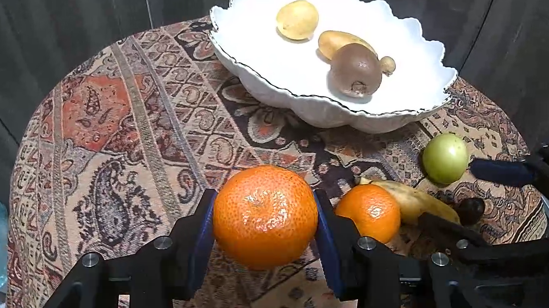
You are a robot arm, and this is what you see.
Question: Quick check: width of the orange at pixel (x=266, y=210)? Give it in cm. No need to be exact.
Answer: 4 cm

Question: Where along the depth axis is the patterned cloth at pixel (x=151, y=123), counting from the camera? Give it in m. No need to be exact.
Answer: 0.23 m

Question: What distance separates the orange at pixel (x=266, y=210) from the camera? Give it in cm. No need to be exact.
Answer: 9 cm

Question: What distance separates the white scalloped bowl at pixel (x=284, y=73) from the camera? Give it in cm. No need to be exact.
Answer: 29 cm

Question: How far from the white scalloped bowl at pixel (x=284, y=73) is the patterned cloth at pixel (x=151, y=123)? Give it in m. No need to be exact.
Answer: 0.16 m

